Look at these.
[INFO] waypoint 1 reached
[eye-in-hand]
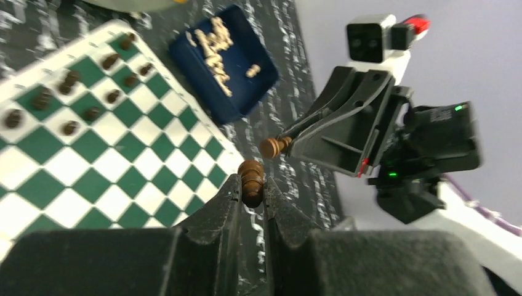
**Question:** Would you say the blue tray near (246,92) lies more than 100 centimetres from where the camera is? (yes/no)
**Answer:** no

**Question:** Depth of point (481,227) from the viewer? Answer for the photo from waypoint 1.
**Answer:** 32.7 centimetres

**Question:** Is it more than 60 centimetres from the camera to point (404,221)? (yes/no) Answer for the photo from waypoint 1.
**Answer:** no

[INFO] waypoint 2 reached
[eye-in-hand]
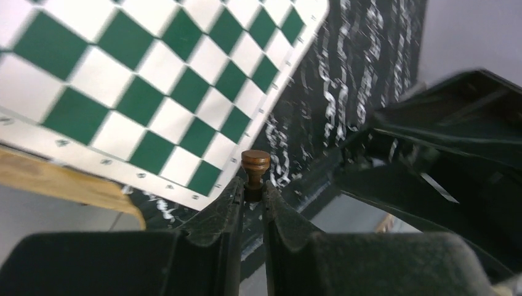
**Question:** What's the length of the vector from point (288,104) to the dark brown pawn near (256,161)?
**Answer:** 24.3 centimetres

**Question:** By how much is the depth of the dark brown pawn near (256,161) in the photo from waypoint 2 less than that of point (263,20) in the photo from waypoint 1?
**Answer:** 55.1 centimetres

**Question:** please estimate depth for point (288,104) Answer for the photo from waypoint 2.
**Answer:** 37.9 centimetres

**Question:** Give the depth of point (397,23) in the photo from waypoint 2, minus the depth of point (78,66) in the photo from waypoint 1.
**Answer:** 16.9 centimetres

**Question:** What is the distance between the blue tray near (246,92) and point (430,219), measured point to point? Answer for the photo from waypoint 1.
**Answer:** 41.7 centimetres

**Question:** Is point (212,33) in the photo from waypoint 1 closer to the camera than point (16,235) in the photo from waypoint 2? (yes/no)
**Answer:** no

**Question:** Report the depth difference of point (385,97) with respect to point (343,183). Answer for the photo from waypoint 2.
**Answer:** 39.9 centimetres

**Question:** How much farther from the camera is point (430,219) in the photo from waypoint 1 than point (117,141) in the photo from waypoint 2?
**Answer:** 9.7 centimetres

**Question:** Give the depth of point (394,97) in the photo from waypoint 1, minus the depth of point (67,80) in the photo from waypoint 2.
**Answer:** 4.2 centimetres

